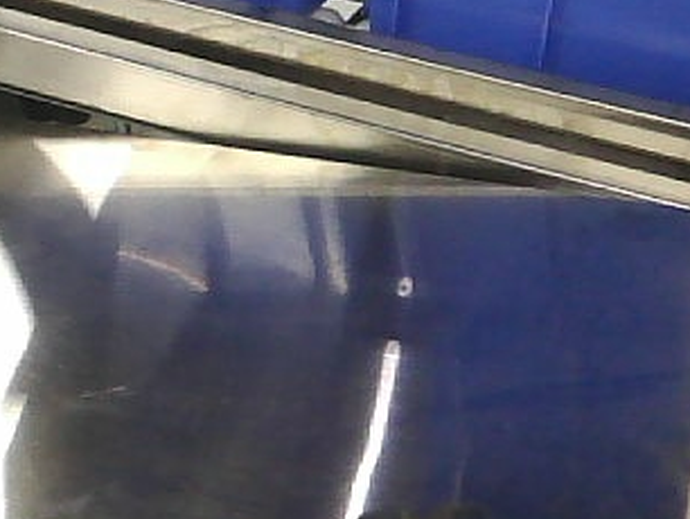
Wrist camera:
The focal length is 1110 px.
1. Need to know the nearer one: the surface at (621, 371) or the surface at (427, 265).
I'd say the surface at (621, 371).
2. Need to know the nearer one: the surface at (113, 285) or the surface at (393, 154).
I'd say the surface at (113, 285).
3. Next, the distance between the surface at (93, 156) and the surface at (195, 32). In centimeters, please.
10.8 cm
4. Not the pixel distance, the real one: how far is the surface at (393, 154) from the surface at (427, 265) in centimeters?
Estimated: 12.4 cm.
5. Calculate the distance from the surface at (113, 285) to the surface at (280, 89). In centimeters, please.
It's about 19.4 cm.
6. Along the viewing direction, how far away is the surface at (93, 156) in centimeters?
72.6 cm or so.
